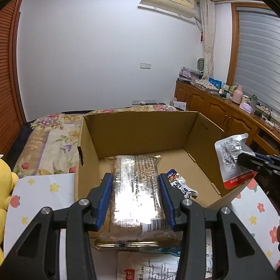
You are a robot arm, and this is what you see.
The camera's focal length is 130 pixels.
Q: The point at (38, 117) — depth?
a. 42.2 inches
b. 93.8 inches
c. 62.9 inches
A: c. 62.9 inches
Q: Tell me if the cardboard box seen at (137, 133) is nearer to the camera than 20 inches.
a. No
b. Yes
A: b. Yes
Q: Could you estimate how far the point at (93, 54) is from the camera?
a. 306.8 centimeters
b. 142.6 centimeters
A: b. 142.6 centimeters
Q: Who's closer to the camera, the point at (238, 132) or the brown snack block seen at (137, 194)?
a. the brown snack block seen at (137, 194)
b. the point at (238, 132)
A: a. the brown snack block seen at (137, 194)
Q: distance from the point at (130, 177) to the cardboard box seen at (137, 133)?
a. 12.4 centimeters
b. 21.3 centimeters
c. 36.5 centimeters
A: b. 21.3 centimeters
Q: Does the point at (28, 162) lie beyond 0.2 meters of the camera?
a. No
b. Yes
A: b. Yes
